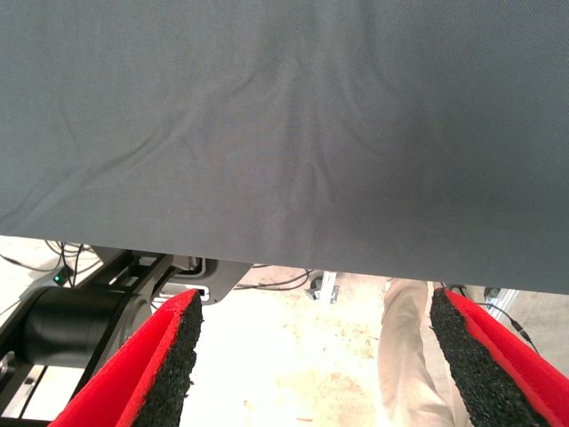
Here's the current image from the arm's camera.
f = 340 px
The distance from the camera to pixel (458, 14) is 174 mm.
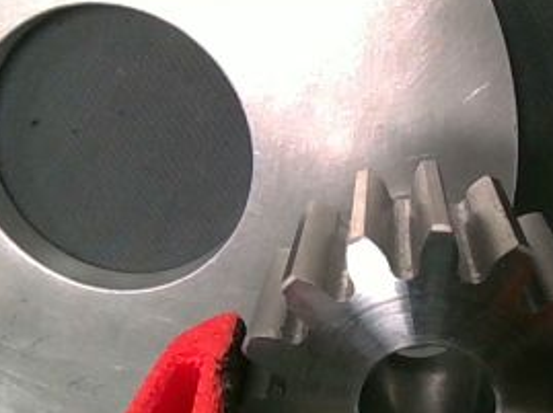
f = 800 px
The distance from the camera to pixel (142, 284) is 143 mm.
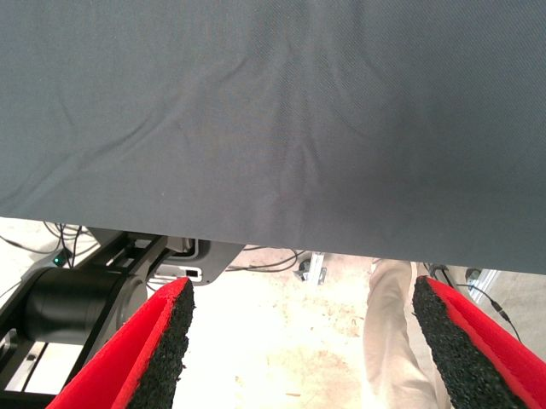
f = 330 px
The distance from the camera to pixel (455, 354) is 76 mm.
